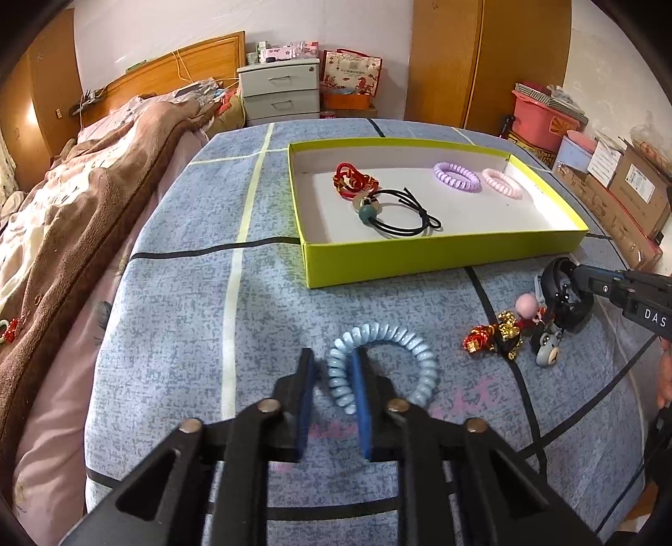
distance camera to the black elastic at pixel (403, 218) - 18.8 centimeters
est. distance the red knot at pixel (353, 180) to the yellow-green box at pixel (420, 256) - 10.5 centimeters
z offset the red knot at pixel (353, 180) from the surface at (341, 510) - 12.8 centimeters
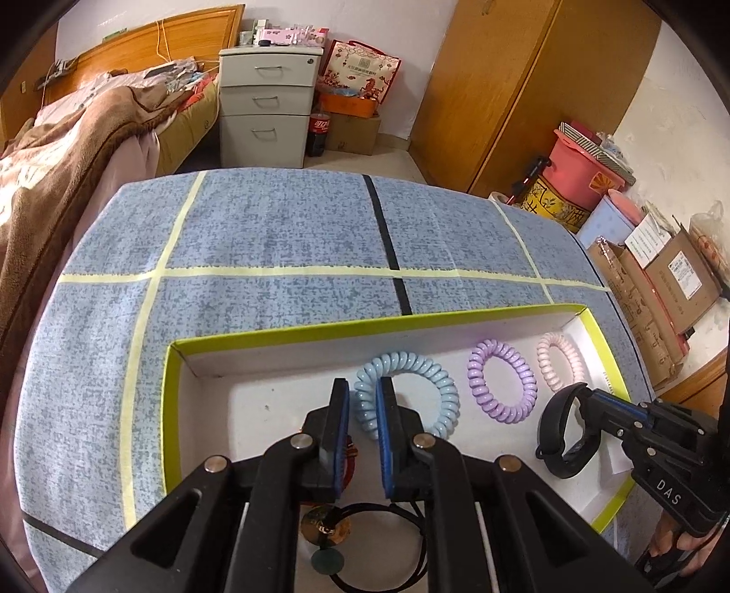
distance camera to the mottled blue tablecloth at pixel (274, 228) - 18.3 centimeters
est. distance the mottled blue tablecloth at pixel (274, 228) to the surface at (290, 230) - 1.2 centimeters
z offset the surface at (308, 147) from the surface at (379, 334) - 104.9 centimeters
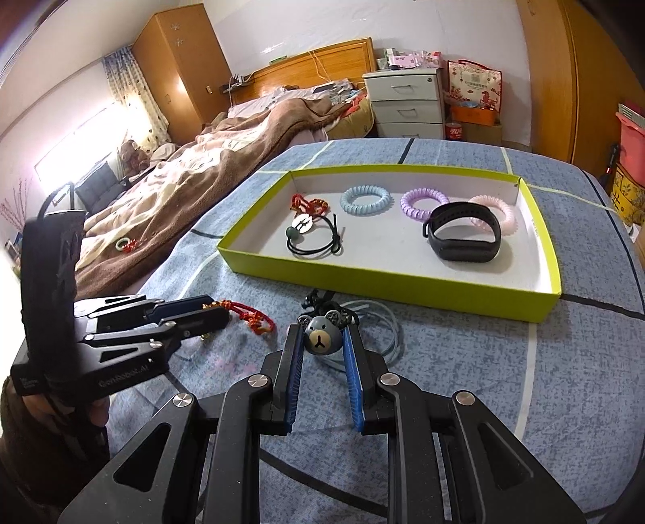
distance camera to the grey bear charm at pixel (318, 337) - 11.6 centimeters
est. distance the brown blanket at pixel (193, 189) to the grey bear charm at pixel (318, 337) - 71.8 centimeters
z offset the surface at (490, 117) from the brown blanket at pixel (193, 189) - 33.4 centimeters
